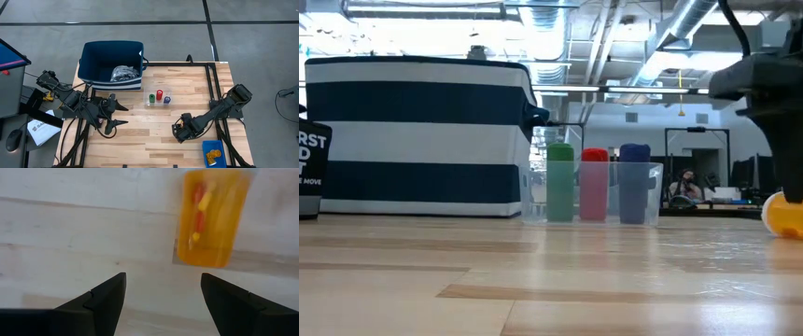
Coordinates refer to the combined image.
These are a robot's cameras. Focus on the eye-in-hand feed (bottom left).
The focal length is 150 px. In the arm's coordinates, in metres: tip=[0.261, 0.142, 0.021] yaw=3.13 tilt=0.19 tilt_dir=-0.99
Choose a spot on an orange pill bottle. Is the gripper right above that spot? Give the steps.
Orange pill bottle: at (212, 215)
Where the gripper would land: (165, 265)
Error right in the picture ≈ 0.037 m
Error up in the picture ≈ 0.045 m
Picture right, in the arm's axes = (cos(yaw), sin(yaw)) = (cos(3.13), sin(3.13)) = (-1.000, 0.012)
Picture up, in the arm's axes = (-sin(yaw), cos(yaw)) = (-0.012, -1.000)
Move = error right × picture right + error up × picture up = 0.037 × (-1.000, 0.012) + 0.045 × (-0.012, -1.000) = (-0.038, -0.045) m
Goal = tip + move = (0.261, 0.142) + (-0.038, -0.045) = (0.223, 0.097) m
Length of the move = √((-0.038)² + (-0.045)²) = 0.059 m
Lined up (within 0.02 m)? 0.059 ≥ 0.02, so no
